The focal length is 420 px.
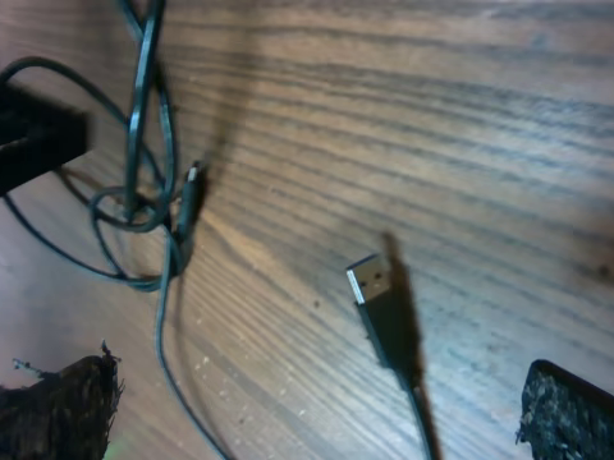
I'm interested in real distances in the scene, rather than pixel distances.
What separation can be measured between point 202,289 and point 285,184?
82mm

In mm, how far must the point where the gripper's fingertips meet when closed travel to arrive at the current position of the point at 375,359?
68

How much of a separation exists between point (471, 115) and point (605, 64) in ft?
0.107

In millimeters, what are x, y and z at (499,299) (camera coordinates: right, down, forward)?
(59, 21, 123)

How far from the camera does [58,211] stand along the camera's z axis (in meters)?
0.290

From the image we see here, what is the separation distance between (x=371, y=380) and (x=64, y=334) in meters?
0.285

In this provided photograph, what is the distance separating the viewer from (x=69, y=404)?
79 mm

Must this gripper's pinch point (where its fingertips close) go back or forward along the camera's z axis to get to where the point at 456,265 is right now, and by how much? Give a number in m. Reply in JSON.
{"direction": "forward", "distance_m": 0.034}

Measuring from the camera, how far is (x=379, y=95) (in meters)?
0.130

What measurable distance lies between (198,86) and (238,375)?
0.140 metres

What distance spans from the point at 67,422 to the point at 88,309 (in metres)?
0.248

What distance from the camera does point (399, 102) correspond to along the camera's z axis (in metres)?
0.127

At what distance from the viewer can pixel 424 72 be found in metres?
0.120

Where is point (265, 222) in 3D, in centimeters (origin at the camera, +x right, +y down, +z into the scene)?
(-1.7, -0.3, 17.4)

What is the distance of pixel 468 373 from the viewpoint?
0.135m

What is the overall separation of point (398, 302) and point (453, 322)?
0.019m

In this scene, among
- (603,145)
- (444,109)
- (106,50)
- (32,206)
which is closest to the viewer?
(603,145)

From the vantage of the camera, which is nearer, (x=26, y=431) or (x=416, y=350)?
(x=26, y=431)

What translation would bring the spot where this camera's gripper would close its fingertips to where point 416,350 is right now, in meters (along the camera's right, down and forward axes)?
(0.035, 0.008, 0.050)

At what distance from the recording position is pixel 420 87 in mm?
122

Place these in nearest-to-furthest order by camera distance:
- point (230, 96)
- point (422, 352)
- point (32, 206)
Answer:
point (422, 352) → point (230, 96) → point (32, 206)

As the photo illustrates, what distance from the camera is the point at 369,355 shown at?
15.8 centimetres

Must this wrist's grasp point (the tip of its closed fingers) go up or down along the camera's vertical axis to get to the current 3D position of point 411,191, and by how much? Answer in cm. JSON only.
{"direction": "up", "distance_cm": 4.7}

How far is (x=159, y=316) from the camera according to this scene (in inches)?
9.27

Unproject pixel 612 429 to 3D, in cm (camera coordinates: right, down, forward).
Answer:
(5.0, 3.3, 6.6)

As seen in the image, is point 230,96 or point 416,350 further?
point 230,96
